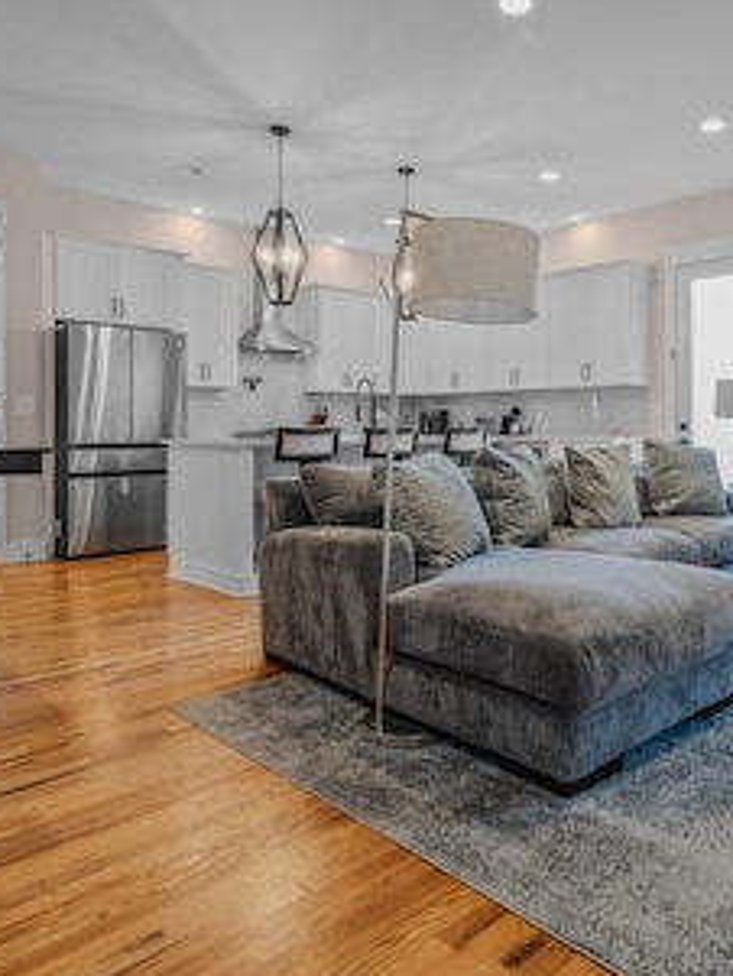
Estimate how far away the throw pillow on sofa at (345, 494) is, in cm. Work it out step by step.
Endpoints: (300, 492), (381, 492)
True span ≈ 29.3 cm
Apparent span = 381 - 300 = 81 px
Focal length ≈ 780 px
Depth = focal length * true span / apparent span = 780 * 29.3 / 81 = 282.1 cm
